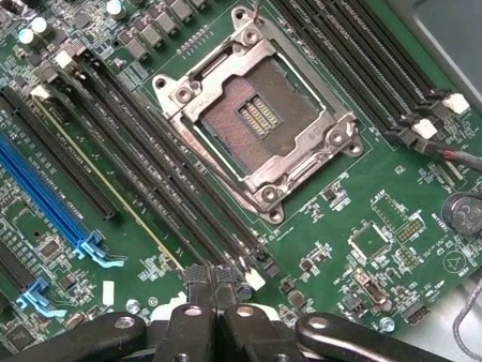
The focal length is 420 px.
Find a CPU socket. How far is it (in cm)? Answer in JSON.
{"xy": [254, 109], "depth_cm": 22.4}
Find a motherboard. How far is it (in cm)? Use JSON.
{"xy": [120, 131], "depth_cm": 22.8}
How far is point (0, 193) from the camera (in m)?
0.232
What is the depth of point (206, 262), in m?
0.229
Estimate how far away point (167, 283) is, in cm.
23.2
